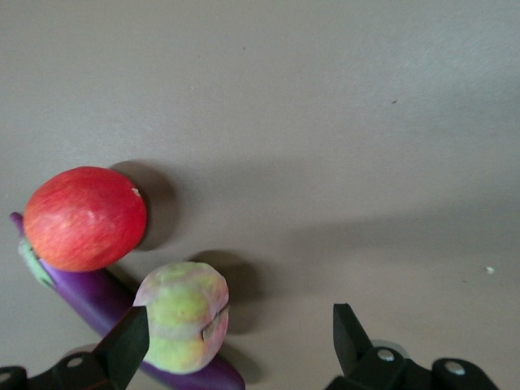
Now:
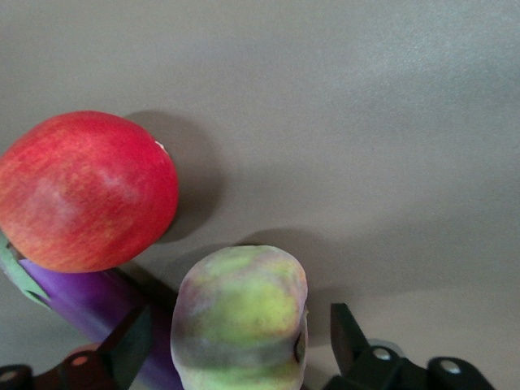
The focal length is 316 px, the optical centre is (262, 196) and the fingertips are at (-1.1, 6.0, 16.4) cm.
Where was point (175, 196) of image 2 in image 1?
[143, 225]
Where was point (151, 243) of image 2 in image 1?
[124, 255]
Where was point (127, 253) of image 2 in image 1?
[106, 262]
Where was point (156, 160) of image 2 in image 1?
[129, 204]
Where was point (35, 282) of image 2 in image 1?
[46, 274]
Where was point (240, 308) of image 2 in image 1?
[169, 304]
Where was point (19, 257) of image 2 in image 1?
[38, 257]
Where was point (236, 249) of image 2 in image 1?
[179, 264]
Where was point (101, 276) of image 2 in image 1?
[92, 274]
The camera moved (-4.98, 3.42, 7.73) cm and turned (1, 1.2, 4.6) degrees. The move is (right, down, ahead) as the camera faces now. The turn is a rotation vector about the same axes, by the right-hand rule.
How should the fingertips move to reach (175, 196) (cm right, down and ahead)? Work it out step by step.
Match in image 1: (143, 225)
Lens distortion: small
With the camera's turn undone = (143, 225) rotated by (-1, -1.2, -4.6) degrees = (138, 241)
Shift in y = 241 − 196 = 45 px
Pixels from centre = 241 − 196 = 45 px
Depth = (focal length × move down − pixels from centre × move ahead) ÷ shift = (316 × 3.42 − 45 × 7.73) ÷ 45 = (1080.72 − 347.85) ÷ 45 = 732.87 ÷ 45 = 16.3 cm
Right of the camera = (x − centre x) × depth ÷ focal length = (175 − 262) × 16.3 ÷ 316 = -4.5 cm
Down from the camera = (y − centre y) × depth ÷ focal length = (196 − 196) × 16.3 ÷ 316 = 0.0 cm
From the fingertips = (right, down, depth) − fingertips = (-4.5, 0.0, 16.3) − (-1.1, 6.0, 16.4) = (-3.4, -6.0, -0.1) cm
Between the fingers? no
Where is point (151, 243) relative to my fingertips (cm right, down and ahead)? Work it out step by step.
Match in image 1: (124, 255)
Lens distortion: small
With the camera's turn undone = (124, 255) rotated by (-1, -1.2, -4.6) degrees = (121, 273)
Shift in x = 121 − 151 = -30 px
Pixels from centre = 121 − 262 = -141 px
Depth = (focal length × move right − pixels from centre × move ahead) ÷ shift = (316 × (-4.98) − (-141) × 7.73) ÷ (-30) = (-1573.68 − (-1089.93)) ÷ (-30) = -483.75 ÷ (-30) = 16.1 cm
Right of the camera = (x − centre x) × depth ÷ focal length = (151 − 262) × 16.1 ÷ 316 = -5.7 cm
Down from the camera = (y − centre y) × depth ÷ focal length = (243 − 196) × 16.1 ÷ 316 = 2.4 cm
From the fingertips = (right, down, depth) − fingertips = (-5.7, 2.4, 16.1) − (-1.1, 6.0, 16.4) = (-4.6, -3.6, -0.3) cm
Between the fingers? no
